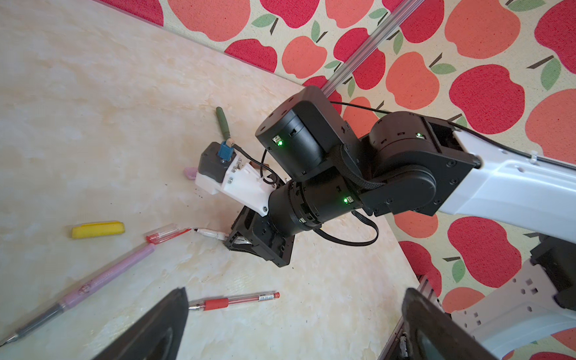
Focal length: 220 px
Depth estimate for the yellow cap at <97, 230>, please. Reply in plain English.
The camera is separated from the yellow cap at <97, 230> by 0.239 m.
Depth estimate for the point at <266, 9>, please. Reply in plain English.
The camera is separated from the point at <266, 9> by 0.555 m.
Depth estimate for the dark green pen at <223, 124>, please. Reply in plain English.
The camera is separated from the dark green pen at <223, 124> by 0.428 m.
Depth estimate for the point at <216, 294>, please. Reply in plain English.
The camera is separated from the point at <216, 294> by 0.294 m.
Depth estimate for the point at <373, 149>, please. Reply in plain English.
The camera is separated from the point at <373, 149> by 0.206 m.
